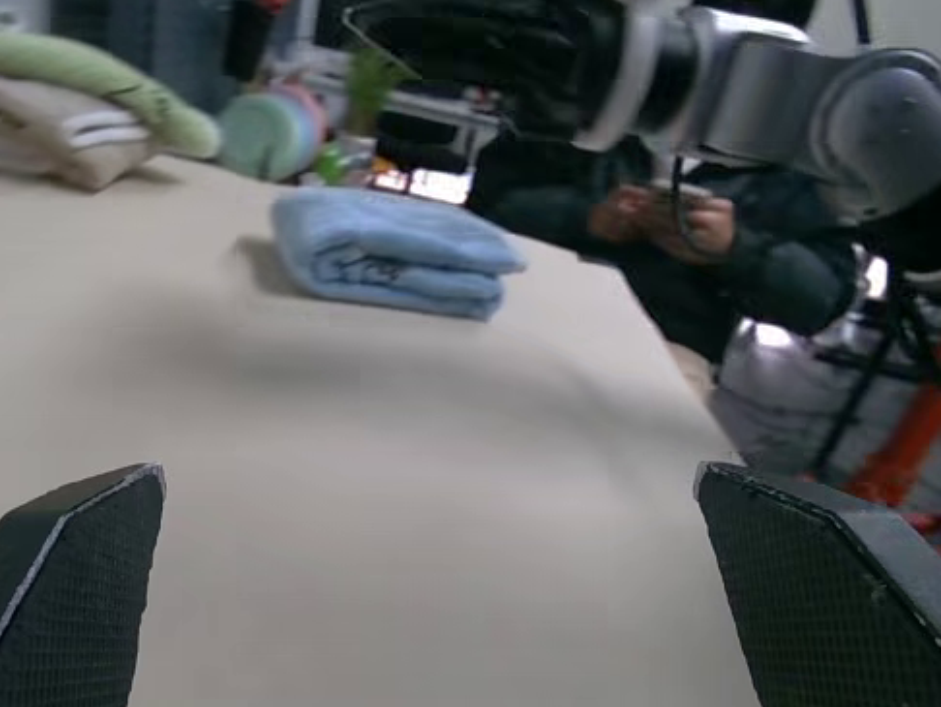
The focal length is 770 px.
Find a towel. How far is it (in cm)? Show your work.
Position in the image: (366, 246)
Endpoints: (275, 234), (521, 269)
Span in the image = √((521 - 275)² + (269 - 234)²) = 248 px
True span ≈ 15.6 cm
Depth = focal length · true span / span in the image = 770 · 15.6 / 248 = 48.4 cm
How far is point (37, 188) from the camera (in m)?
0.559
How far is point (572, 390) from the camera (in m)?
0.408
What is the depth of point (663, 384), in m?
0.448
